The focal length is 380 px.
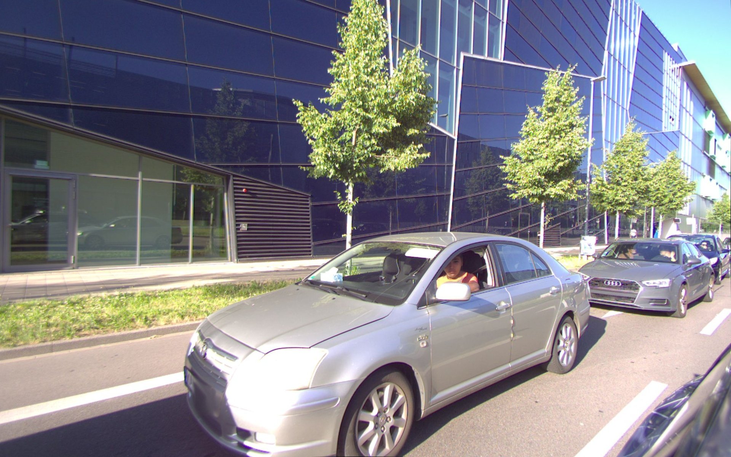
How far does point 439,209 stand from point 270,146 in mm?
8898

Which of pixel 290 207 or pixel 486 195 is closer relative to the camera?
pixel 290 207

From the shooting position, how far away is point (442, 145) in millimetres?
17859

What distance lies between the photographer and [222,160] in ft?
36.8

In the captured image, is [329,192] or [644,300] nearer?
[644,300]

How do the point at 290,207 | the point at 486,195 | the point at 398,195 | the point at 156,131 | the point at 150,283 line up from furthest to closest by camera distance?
the point at 486,195
the point at 398,195
the point at 290,207
the point at 156,131
the point at 150,283

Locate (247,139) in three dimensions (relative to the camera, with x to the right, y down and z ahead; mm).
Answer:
(-3524, -2543, 11747)

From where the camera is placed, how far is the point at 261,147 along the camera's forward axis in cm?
1201

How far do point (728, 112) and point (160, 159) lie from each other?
3890 inches

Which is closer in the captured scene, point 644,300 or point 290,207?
point 644,300

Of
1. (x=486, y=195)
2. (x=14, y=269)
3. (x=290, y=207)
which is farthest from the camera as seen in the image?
(x=486, y=195)

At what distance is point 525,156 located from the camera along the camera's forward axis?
50.0ft

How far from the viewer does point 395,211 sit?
15.9 m

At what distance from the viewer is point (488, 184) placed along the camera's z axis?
67.1 ft

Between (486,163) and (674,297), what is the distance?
1427cm

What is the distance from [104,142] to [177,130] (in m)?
1.75

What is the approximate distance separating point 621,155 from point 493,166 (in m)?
8.07

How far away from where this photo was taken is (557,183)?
15.0m

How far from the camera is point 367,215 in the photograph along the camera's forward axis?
14962 millimetres

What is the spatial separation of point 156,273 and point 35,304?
10.6ft

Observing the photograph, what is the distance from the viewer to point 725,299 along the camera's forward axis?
867 centimetres

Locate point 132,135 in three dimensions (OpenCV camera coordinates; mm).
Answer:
(-5892, -2208, 9747)

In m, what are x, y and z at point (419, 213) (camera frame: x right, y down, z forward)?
(2.66, -0.45, 17.02)
